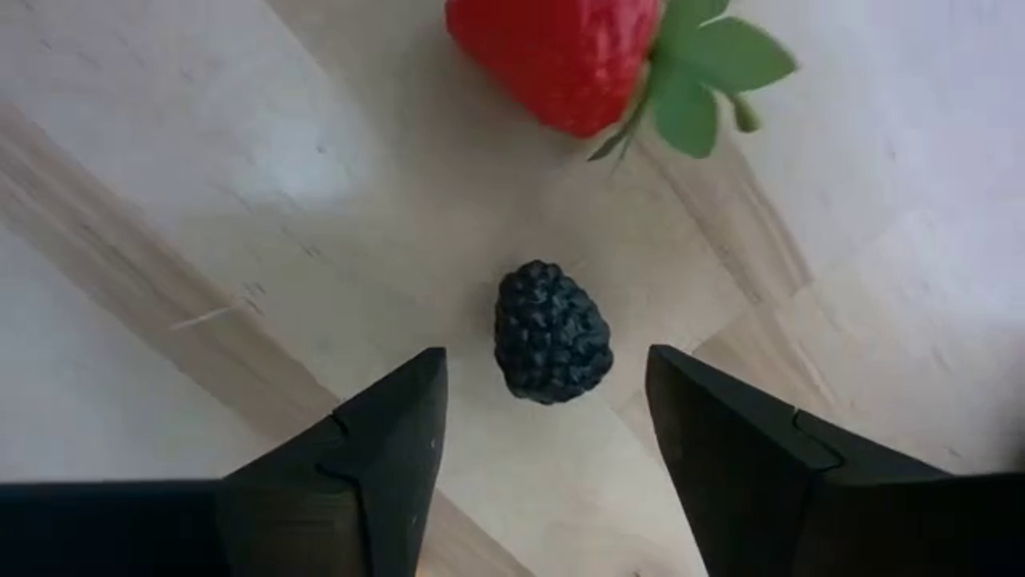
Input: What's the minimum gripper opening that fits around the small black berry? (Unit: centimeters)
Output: roughly 2.1 centimetres
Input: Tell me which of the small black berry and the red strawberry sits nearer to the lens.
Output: The red strawberry is closest.
